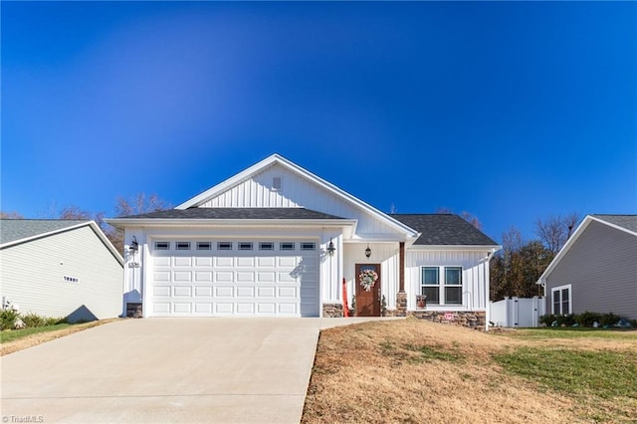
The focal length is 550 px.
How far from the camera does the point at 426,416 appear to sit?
6531mm

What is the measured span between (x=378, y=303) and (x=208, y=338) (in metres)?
8.19

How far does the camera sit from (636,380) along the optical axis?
8500mm

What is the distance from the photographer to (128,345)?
11.3 metres

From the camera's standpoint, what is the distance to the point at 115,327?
13.5 m

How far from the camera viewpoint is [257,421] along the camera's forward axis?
6.58 meters

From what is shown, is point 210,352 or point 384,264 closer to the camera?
point 210,352

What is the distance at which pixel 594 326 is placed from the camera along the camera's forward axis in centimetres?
2100

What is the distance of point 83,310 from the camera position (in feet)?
84.9

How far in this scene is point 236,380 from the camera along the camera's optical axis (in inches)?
330

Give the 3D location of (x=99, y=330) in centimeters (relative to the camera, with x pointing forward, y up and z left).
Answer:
(1309, -282, 520)

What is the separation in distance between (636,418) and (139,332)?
10.0 metres

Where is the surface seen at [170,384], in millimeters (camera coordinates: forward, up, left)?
(8219, -2568, 2198)

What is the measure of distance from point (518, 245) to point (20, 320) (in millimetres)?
35164

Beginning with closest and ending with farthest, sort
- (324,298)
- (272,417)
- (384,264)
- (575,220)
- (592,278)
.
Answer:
(272,417) < (324,298) < (384,264) < (592,278) < (575,220)

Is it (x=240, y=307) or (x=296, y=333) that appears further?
(x=240, y=307)

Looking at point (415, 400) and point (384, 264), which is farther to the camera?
point (384, 264)

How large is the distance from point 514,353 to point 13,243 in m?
17.7

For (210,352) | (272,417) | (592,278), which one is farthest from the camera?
(592,278)

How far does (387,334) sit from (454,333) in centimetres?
200

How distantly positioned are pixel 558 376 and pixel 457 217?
48.8 ft

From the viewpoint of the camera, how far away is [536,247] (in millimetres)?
37125

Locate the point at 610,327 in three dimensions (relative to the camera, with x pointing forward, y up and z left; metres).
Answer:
(19.84, -4.16, -10.49)
